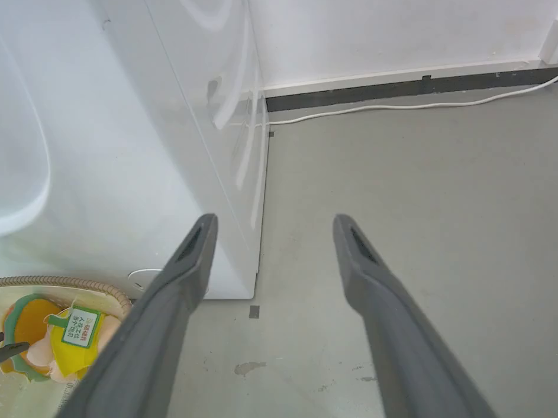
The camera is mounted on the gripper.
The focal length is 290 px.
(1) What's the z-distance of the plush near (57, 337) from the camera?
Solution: about 355 mm
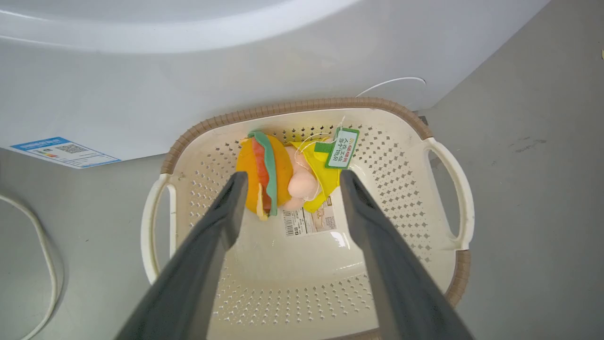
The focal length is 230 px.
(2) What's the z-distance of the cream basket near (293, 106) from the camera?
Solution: about 270 mm
